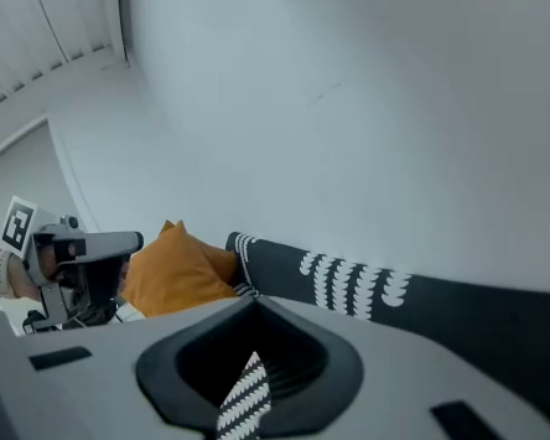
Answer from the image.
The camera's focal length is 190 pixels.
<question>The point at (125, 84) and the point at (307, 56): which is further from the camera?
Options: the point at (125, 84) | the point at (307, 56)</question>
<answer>the point at (125, 84)</answer>
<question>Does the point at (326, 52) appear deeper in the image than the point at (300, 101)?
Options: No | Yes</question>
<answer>No</answer>
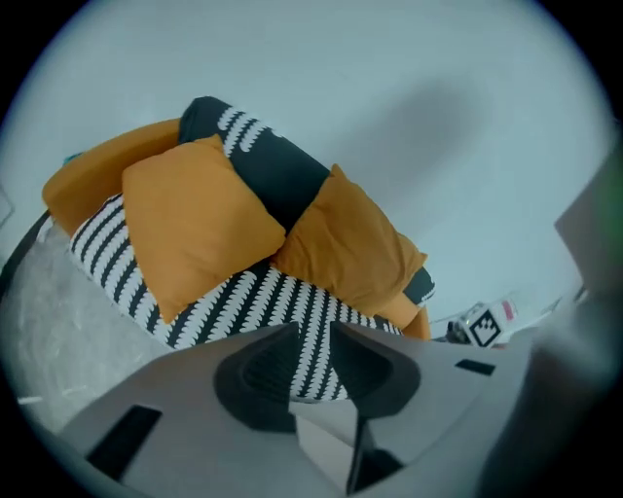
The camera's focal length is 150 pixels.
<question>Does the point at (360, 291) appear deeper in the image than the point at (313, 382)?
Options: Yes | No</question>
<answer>Yes</answer>
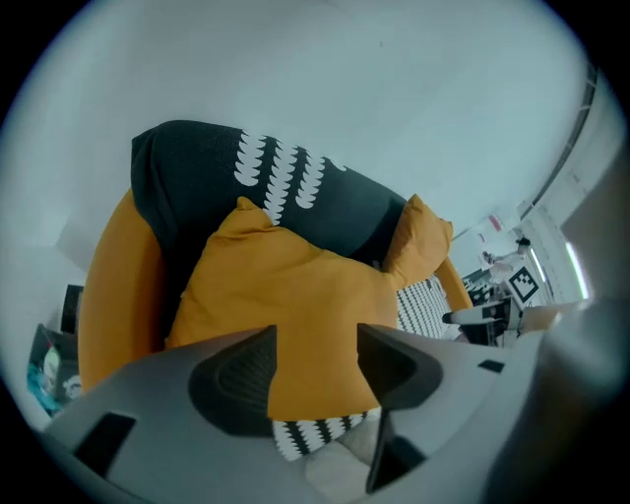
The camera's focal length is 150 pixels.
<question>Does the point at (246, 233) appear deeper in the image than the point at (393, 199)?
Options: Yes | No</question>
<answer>No</answer>
